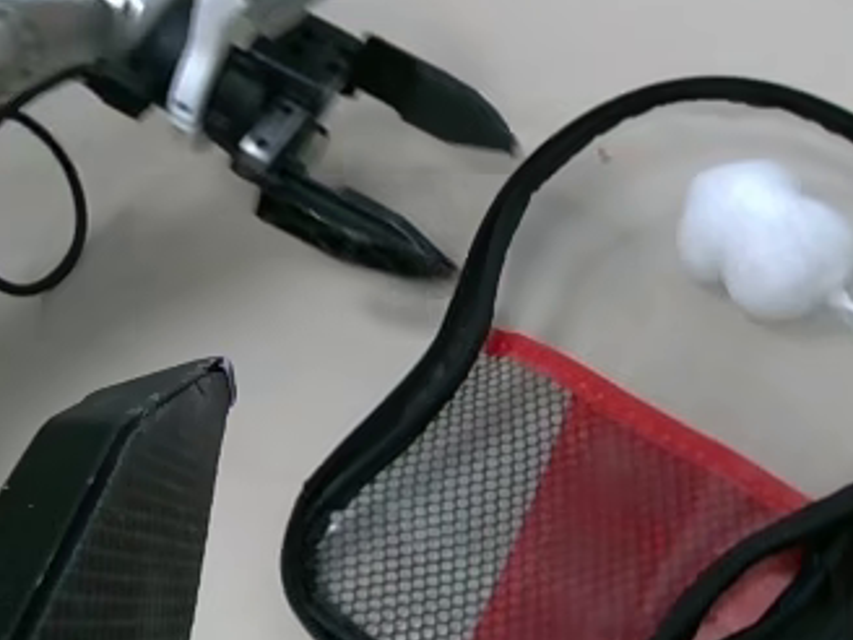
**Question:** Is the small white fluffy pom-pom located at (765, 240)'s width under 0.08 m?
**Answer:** Yes.

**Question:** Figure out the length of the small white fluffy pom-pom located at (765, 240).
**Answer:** 0.064 m.

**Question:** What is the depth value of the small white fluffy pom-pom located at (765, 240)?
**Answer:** 0.354 m.

